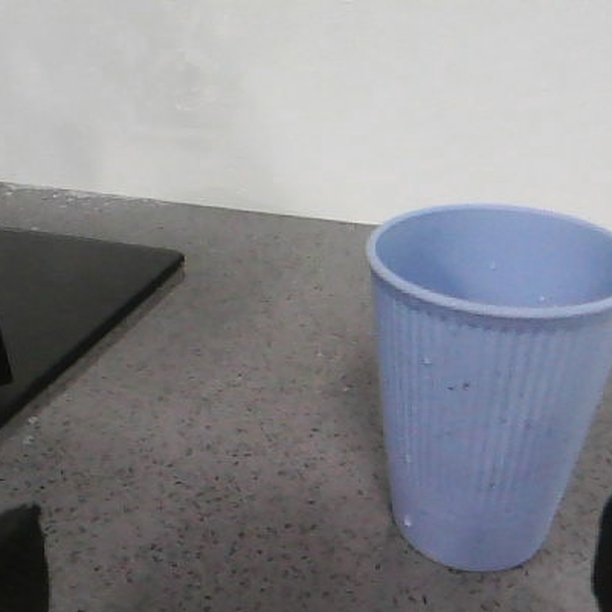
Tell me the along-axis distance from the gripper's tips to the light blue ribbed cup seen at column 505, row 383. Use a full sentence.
The remaining forward travel before the fingers are even with the light blue ribbed cup seen at column 505, row 383 is 84mm.
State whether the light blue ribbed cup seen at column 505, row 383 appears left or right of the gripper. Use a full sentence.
In the photo, the light blue ribbed cup seen at column 505, row 383 is found to the right of the gripper.
